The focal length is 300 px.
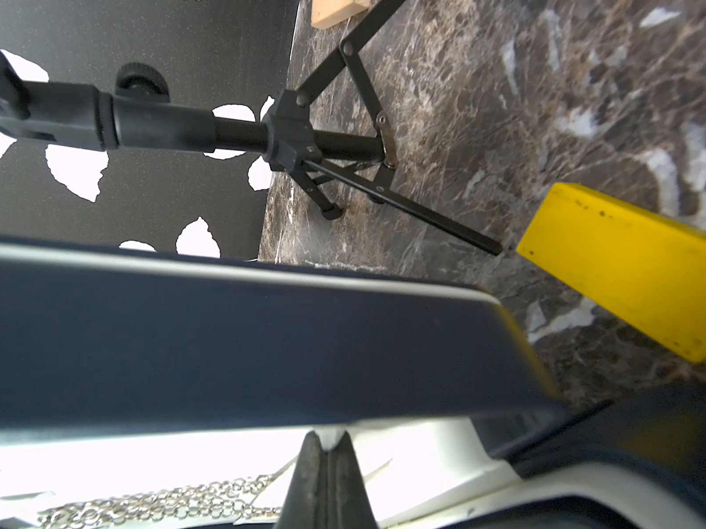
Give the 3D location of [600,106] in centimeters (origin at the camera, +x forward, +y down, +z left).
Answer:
(11.9, -5.4, -8.9)

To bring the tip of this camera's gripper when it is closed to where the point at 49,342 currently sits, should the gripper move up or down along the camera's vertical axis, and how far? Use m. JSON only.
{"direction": "up", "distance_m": 0.043}

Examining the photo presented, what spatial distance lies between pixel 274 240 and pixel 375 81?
28.7cm

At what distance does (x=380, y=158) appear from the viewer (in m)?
0.192

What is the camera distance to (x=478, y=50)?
15.6 centimetres

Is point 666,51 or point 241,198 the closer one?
point 666,51

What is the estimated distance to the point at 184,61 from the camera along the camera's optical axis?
32.6 centimetres

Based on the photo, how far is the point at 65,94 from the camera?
0.324ft

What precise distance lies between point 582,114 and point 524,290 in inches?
2.68

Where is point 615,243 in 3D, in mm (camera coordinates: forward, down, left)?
(107, -6, -85)

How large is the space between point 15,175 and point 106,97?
38.8 centimetres

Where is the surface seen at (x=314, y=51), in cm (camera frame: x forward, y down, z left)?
(30.2, -20.1, 4.0)

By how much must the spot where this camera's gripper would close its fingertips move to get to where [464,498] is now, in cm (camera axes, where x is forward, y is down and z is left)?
(0.4, 1.7, -4.5)

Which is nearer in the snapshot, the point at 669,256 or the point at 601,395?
the point at 669,256

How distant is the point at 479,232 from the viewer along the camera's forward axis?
6.35 inches

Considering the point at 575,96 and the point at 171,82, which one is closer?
the point at 575,96

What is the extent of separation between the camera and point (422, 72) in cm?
18.7

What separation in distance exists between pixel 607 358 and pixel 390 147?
0.143 metres

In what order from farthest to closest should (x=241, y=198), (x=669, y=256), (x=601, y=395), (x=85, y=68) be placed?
(x=241, y=198) > (x=85, y=68) > (x=601, y=395) > (x=669, y=256)

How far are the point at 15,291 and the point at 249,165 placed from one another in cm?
45.3

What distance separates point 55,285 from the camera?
4.1 cm

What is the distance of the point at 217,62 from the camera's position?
1.124 ft

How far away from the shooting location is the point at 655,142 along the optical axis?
108 millimetres

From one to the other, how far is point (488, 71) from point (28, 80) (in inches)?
7.39

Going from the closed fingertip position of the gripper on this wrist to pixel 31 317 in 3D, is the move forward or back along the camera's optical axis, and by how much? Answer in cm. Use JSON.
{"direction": "back", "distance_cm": 5.7}

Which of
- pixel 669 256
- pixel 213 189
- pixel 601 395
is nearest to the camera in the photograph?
pixel 669 256

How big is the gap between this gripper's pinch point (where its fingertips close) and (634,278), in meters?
0.110
